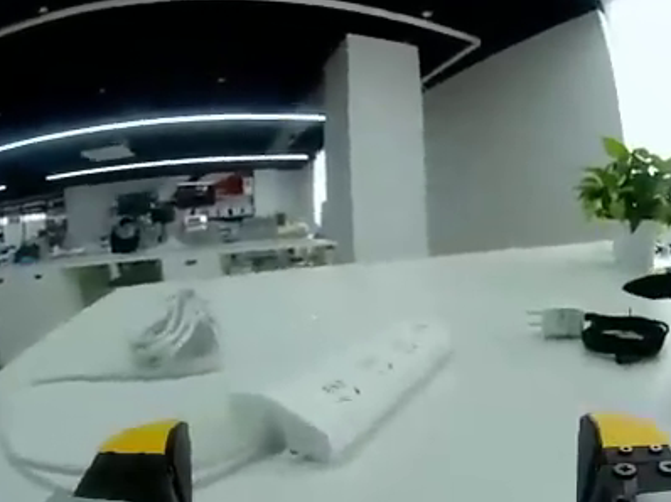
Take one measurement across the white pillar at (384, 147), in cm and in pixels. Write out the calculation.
Physical size ≈ 90.2 cm
Edge pixels: (325, 149), (423, 146)
Size in the image = √((423 - 325)² + (149 - 146)²) = 98 px
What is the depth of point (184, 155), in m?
4.583
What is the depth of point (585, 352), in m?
0.307
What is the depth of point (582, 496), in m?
0.066
